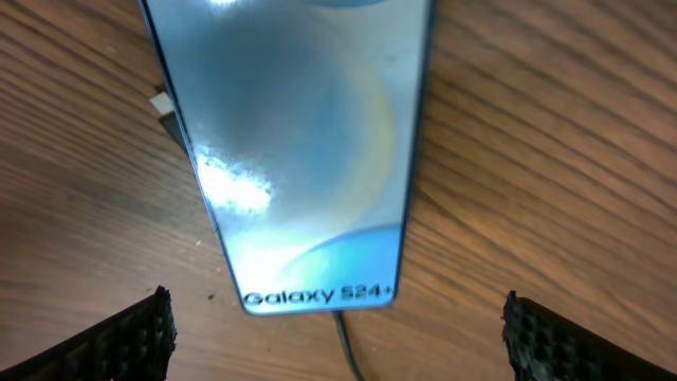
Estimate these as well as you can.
Would a 6 cm advance of the TCP along its approach vector fall short of the phone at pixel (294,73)? Format: JSON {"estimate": false}
vertical offset, wrist-cam image, gripper line to the phone
Answer in centimetres. No need to be exact. Format: JSON Positive means down. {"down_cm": -6}
Looking at the image, is the phone situated on the gripper's left or right? Format: JSON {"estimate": "left"}
